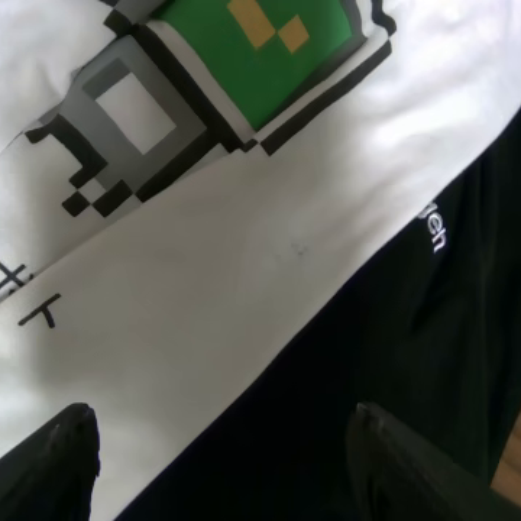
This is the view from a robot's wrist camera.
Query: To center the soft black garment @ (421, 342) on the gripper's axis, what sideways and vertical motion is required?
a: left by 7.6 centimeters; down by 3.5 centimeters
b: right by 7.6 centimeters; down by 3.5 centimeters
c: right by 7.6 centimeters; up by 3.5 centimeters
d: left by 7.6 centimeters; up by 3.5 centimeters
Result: b: right by 7.6 centimeters; down by 3.5 centimeters
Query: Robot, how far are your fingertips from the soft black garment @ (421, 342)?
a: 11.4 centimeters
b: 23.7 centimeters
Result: a: 11.4 centimeters
